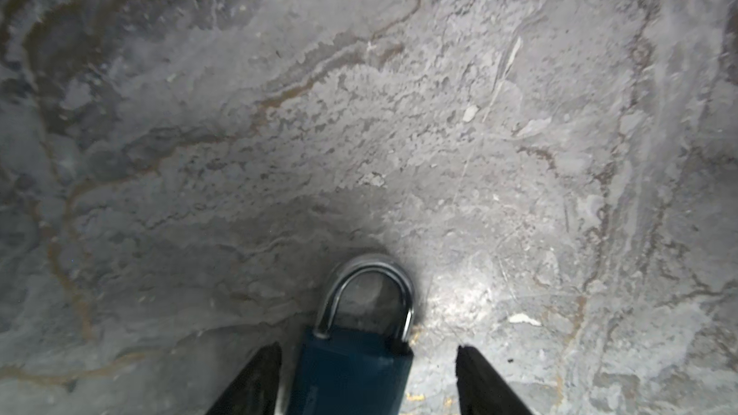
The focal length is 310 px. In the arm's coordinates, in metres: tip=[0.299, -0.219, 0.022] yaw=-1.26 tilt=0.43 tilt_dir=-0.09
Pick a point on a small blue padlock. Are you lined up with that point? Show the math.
Small blue padlock: pixel (343, 402)
Going straight down, the gripper lands at: (367, 370)
Offset right in the picture: about -0.008 m
Offset up in the picture: about -0.009 m
Picture right, in the arm's axes = (cos(yaw), sin(yaw)) = (cos(-1.26), sin(-1.26)) = (0.306, -0.952)
Picture up, in the arm's axes = (-sin(yaw), cos(yaw)) = (0.952, 0.306)
Move = offset right * picture right + offset up * picture up = -0.008 * (0.306, -0.952) + (-0.009) * (0.952, 0.306) = (-0.011, 0.005) m
Target = tip + move = (0.299, -0.219) + (-0.011, 0.005) = (0.288, -0.214) m
Distance to move = sqrt((-0.011)^2 + 0.005^2) = 0.012 m
Lined up (within 0.02 m)? 0.012 < 0.02, so yes
